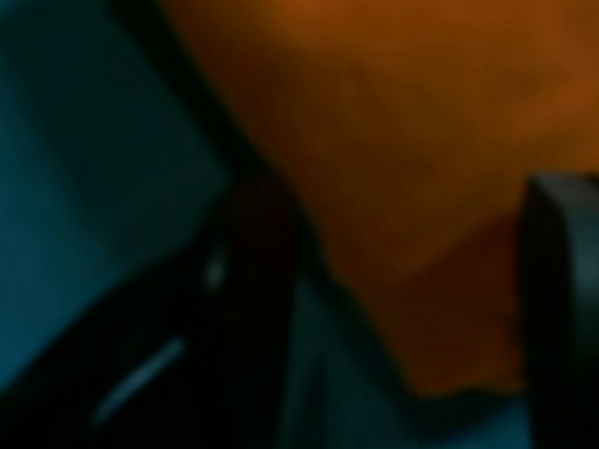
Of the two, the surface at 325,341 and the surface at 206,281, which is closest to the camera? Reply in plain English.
The surface at 206,281 sits closer.
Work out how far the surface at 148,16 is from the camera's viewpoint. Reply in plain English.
That's 16.5 cm.
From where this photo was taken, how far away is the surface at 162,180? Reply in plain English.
Roughly 16.8 cm.
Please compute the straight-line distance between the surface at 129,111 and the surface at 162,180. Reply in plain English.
The distance is about 1.6 cm.
